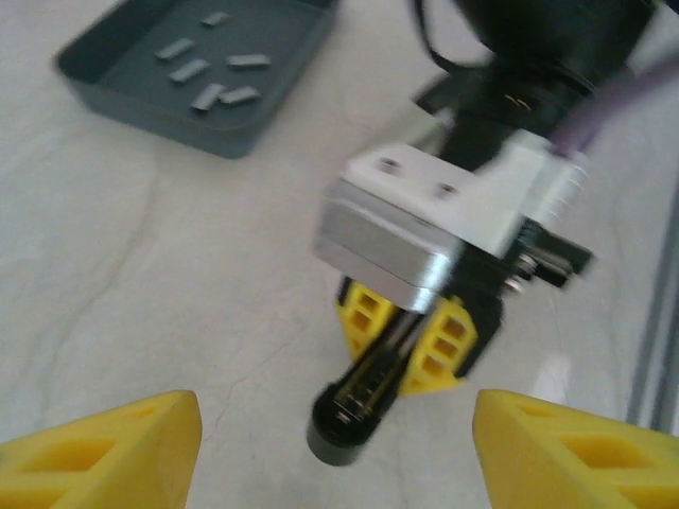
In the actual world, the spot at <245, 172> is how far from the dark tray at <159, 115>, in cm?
8.2 cm
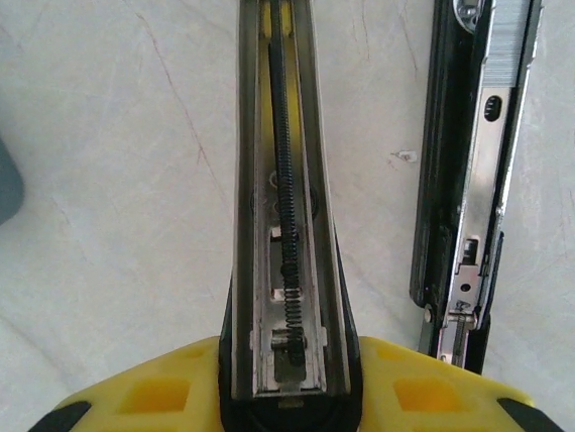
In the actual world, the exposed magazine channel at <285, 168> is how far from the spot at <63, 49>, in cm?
14.7 cm
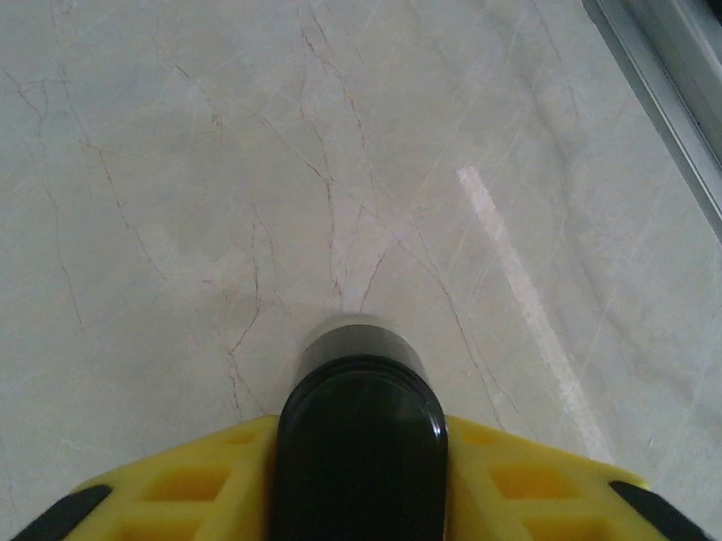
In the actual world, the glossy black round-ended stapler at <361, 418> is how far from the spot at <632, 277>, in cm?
11.9 cm
